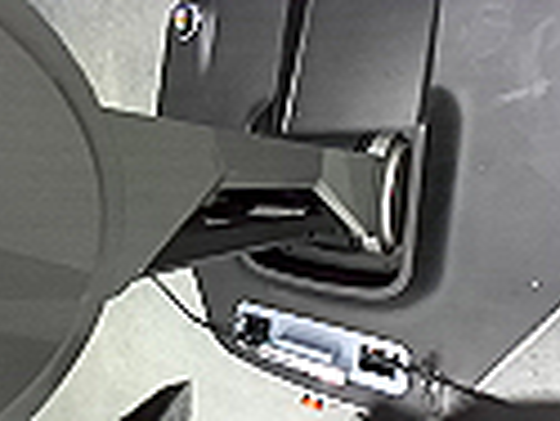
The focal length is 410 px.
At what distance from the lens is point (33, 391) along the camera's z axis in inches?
4.97

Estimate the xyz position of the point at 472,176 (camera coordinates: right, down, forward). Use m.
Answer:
(0.184, -0.032, 0.394)

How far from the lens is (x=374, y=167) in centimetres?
36.0

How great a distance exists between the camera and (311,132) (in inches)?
21.09

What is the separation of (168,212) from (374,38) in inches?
16.90

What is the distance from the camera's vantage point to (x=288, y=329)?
1.637ft

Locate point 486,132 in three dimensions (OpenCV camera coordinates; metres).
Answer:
(0.196, -0.075, 0.392)

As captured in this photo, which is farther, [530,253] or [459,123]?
[459,123]

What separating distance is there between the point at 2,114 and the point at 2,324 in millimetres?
61

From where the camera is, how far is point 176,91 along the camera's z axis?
63.0cm

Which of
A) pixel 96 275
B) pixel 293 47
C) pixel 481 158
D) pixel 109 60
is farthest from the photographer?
pixel 109 60

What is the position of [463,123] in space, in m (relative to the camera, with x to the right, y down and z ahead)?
(0.179, -0.086, 0.402)

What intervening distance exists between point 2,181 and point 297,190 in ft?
0.783

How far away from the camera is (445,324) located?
39.9 cm

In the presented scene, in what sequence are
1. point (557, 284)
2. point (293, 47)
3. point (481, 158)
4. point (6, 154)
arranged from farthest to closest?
1. point (293, 47)
2. point (481, 158)
3. point (557, 284)
4. point (6, 154)

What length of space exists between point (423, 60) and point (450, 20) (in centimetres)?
4.9

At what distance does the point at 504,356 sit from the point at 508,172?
0.169 m

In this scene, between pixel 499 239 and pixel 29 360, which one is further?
pixel 499 239

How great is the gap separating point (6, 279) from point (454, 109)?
40.4 cm

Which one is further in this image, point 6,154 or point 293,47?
point 293,47

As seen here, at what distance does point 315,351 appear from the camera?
459 millimetres

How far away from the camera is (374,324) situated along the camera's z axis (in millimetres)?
438

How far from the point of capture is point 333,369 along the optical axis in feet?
1.433
